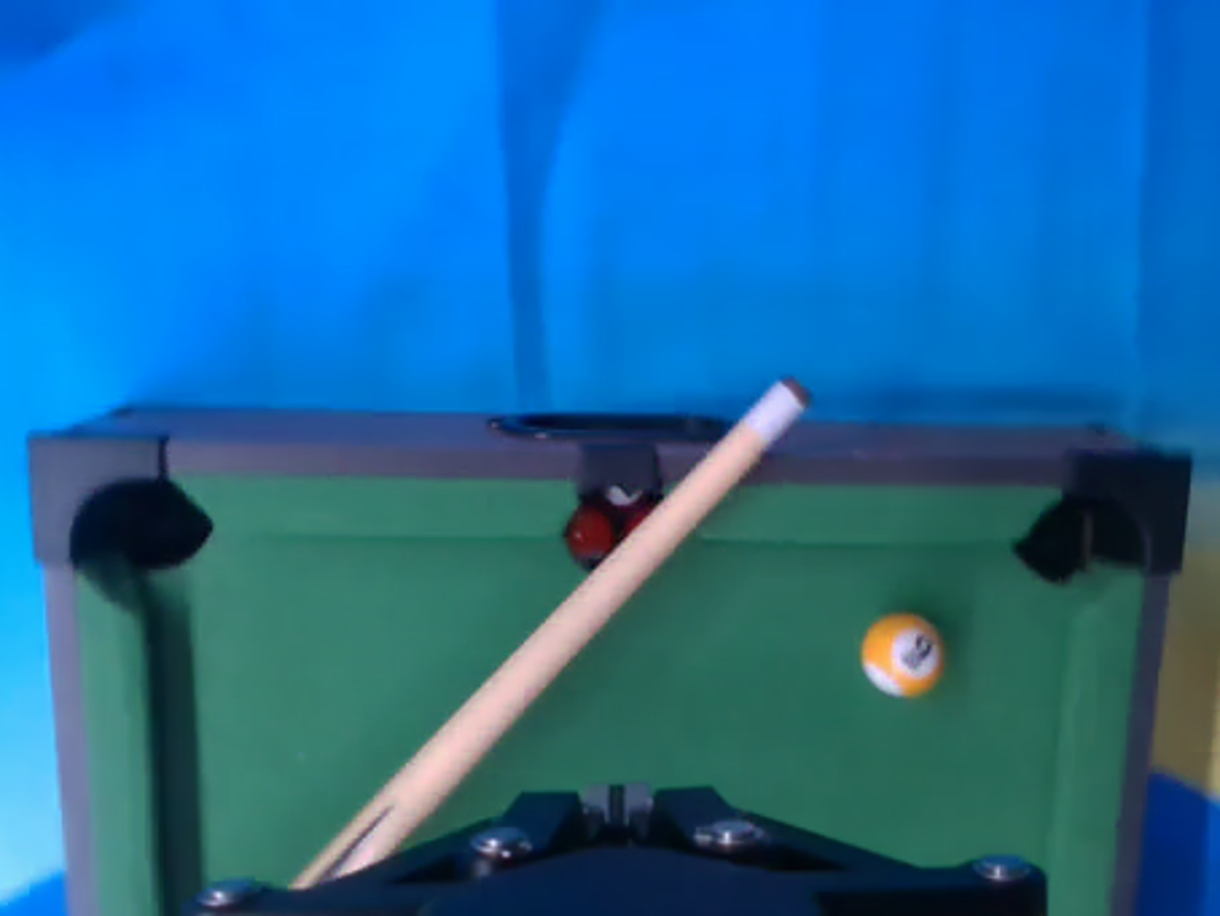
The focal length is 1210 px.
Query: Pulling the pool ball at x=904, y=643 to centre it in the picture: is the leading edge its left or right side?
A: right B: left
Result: B: left
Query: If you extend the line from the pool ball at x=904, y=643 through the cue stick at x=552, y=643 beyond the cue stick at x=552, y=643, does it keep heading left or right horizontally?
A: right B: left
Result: B: left
